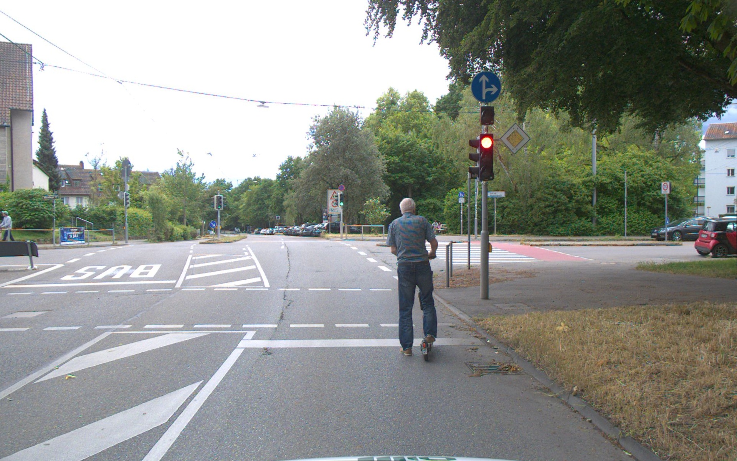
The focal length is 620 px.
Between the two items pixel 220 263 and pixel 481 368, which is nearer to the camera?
pixel 481 368

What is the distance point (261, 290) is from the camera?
13814 millimetres

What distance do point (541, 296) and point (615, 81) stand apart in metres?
6.71

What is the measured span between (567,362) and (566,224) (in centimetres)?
3830

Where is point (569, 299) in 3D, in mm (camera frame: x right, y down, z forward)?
(3636, 1295, 11564)

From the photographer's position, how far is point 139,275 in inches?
686

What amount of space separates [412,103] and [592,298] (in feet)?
227

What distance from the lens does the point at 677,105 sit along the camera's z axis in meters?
17.3

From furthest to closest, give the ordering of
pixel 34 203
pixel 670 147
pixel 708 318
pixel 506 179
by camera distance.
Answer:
1. pixel 670 147
2. pixel 506 179
3. pixel 34 203
4. pixel 708 318

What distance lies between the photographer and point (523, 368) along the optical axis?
6.76 meters

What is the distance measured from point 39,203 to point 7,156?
9644 millimetres

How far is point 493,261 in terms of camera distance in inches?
910

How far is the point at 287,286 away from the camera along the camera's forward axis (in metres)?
14.6

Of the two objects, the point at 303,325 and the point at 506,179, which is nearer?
the point at 303,325

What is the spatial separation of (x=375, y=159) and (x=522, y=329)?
45.1 m

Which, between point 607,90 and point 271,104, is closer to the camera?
point 607,90

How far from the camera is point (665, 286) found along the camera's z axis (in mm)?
13167

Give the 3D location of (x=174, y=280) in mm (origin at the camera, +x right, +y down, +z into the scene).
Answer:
(-5062, 1297, 15688)

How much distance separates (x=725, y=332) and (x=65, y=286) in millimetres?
13761

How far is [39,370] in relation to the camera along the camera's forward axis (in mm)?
6513

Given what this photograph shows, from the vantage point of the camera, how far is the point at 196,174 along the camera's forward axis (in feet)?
206

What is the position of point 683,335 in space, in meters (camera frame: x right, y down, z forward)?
(3.28, 1.09, 6.56)

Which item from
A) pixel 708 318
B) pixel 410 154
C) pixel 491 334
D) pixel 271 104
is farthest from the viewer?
pixel 410 154
